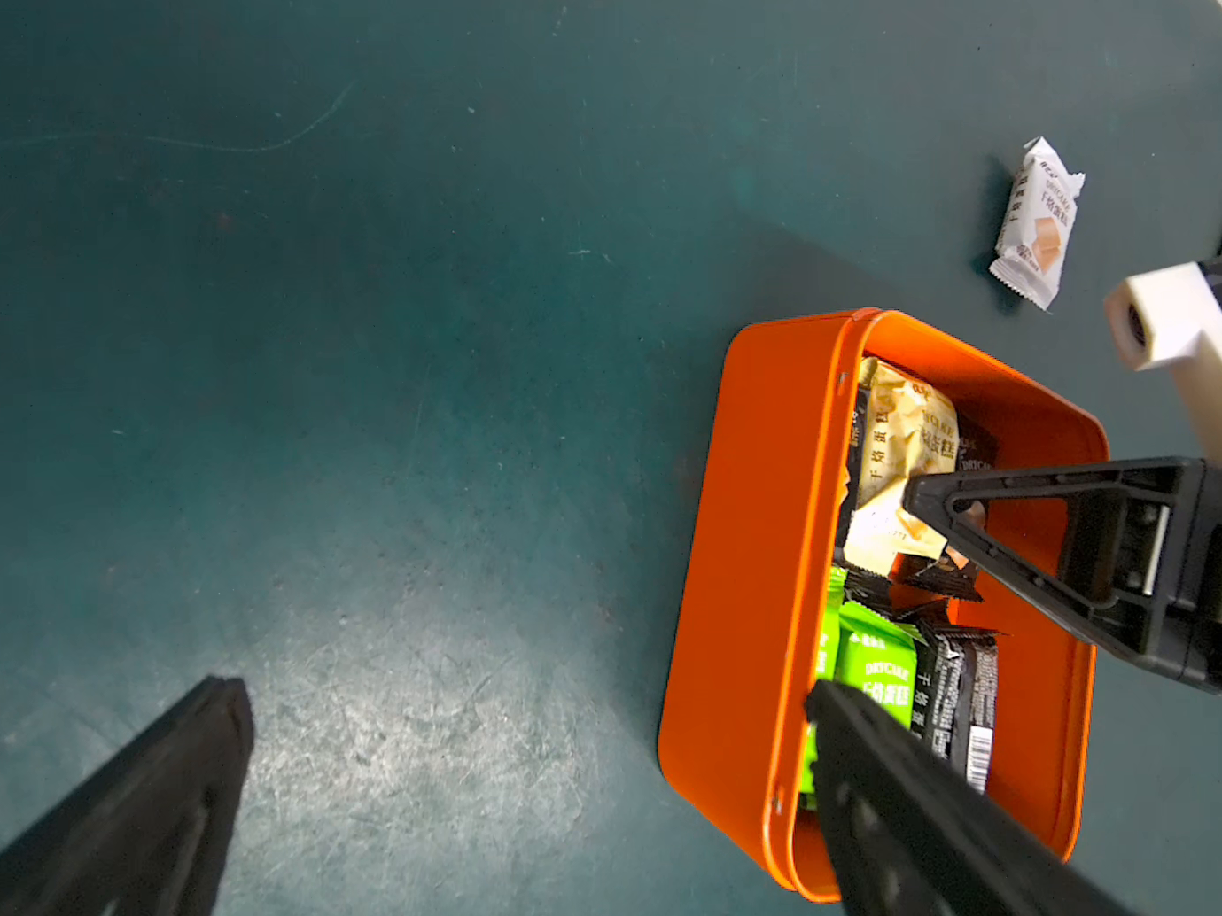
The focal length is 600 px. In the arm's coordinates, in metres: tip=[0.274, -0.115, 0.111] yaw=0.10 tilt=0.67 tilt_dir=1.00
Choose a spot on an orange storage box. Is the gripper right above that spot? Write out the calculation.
Orange storage box: at (742, 677)
Where the gripper would land: (388, 573)
Error right in the image ~ 0.111 m
Error up in the image ~ -0.036 m
Image right, in the arm's axes = (cos(yaw), sin(yaw)) = (cos(0.10), sin(0.10)) = (0.995, 0.100)
Image up, in the arm's axes = (-sin(yaw), cos(yaw)) = (-0.100, 0.995)
Move = error right * image right + error up * image up = 0.111 * (0.995, 0.100) + (-0.036) * (-0.100, 0.995) = (0.114, -0.025) m
Goal = tip + move = (0.274, -0.115) + (0.114, -0.025) = (0.388, -0.140) m
Length of the move = sqrt(0.114**2 + (-0.025)**2) = 0.117 m
Lined up (within 0.02 m)? 0.117 >= 0.02, so no
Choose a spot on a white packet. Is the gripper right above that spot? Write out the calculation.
White packet: at (1031, 249)
Where the gripper would land: (388, 573)
Error right in the image ~ 0.345 m
Error up in the image ~ 0.129 m
Image right, in the arm's axes = (cos(yaw), sin(yaw)) = (cos(0.10), sin(0.10)) = (0.995, 0.100)
Image up, in the arm's axes = (-sin(yaw), cos(yaw)) = (-0.100, 0.995)
Move = error right * image right + error up * image up = 0.345 * (0.995, 0.100) + 0.129 * (-0.100, 0.995) = (0.330, 0.163) m
Goal = tip + move = (0.274, -0.115) + (0.330, 0.163) = (0.604, 0.048) m
Length of the move = sqrt(0.330**2 + 0.163**2) = 0.368 m
Lined up (within 0.02 m)? 0.368 >= 0.02, so no
